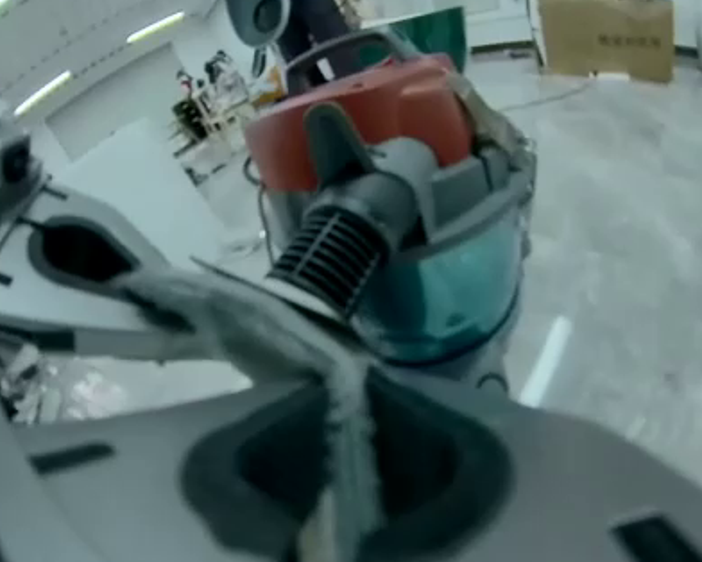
From where the camera is, is the point at (477, 233) the more distant one compared to the vacuum at pixel (384, 126)?
Answer: yes
what is distance between the point at (477, 233) and the vacuum at pixel (384, 126)
A rough figure will do.
Answer: About 10 cm, straight-line.
the camera and the point at (239, 192) more than 300 cm apart?
Answer: no
Please report the distance between the lens and the point at (545, 357). A rough figure will do.
Answer: 38 cm from the camera.
Tell me which of the point at (316, 213) and the point at (136, 140) is more distant from the lens.
Answer: The more distant is the point at (136, 140).
